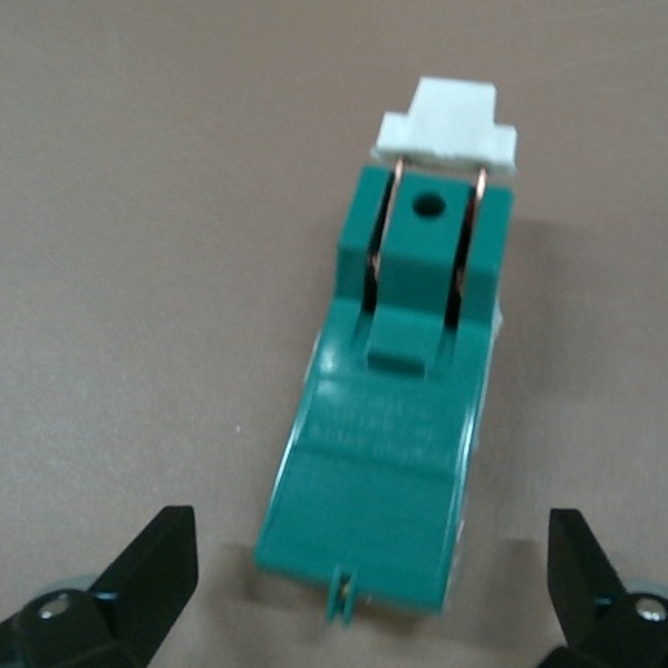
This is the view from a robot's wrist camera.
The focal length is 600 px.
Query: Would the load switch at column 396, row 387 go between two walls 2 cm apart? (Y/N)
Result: N
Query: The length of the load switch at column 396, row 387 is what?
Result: 14.2 cm
